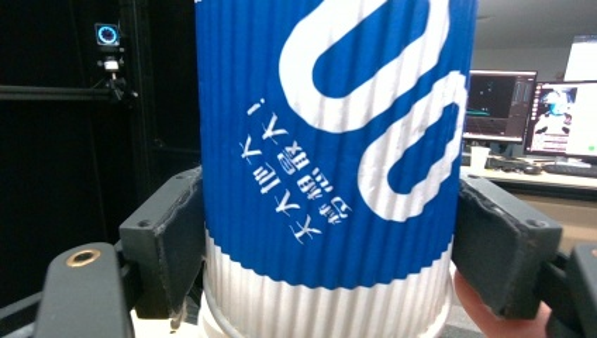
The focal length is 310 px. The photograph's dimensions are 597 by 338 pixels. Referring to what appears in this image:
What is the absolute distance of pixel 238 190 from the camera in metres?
0.063

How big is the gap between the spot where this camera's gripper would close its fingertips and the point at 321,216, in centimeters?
5.3

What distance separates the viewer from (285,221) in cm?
6.1

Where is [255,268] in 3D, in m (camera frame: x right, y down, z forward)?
(-0.009, 0.021, 0.066)

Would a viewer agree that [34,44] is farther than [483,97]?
No

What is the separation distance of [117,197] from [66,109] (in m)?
0.397

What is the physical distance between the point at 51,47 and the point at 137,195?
0.626m

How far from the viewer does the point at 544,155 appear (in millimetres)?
1506

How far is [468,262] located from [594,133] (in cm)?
187.5

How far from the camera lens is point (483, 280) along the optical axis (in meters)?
0.077

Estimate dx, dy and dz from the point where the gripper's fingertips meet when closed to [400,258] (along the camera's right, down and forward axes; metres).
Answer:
(0.013, 0.010, -0.048)

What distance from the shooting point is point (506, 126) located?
154.0 cm

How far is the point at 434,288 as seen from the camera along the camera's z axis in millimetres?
71

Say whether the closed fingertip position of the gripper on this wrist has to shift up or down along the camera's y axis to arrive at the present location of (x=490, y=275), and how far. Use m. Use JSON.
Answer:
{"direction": "down", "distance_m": 0.018}

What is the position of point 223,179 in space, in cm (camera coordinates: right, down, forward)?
(-1.6, 0.2, 6.5)

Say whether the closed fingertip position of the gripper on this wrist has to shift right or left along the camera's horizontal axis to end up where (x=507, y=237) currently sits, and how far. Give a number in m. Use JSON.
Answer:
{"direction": "right", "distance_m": 0.039}

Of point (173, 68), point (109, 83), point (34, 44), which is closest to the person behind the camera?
point (34, 44)

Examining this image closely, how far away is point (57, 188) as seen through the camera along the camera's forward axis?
103.7cm

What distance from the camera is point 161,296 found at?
0.070 meters

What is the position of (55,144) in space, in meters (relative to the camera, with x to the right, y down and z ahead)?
(-0.809, -0.085, 1.016)

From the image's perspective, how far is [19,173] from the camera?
0.930 meters

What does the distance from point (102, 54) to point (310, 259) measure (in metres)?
1.357

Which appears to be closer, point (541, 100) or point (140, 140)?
point (140, 140)

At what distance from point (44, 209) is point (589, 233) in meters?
2.018

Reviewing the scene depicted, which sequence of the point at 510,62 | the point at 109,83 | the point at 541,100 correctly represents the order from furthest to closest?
the point at 510,62 > the point at 541,100 > the point at 109,83

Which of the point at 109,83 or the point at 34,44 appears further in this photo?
the point at 109,83

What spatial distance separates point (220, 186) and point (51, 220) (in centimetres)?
127.7
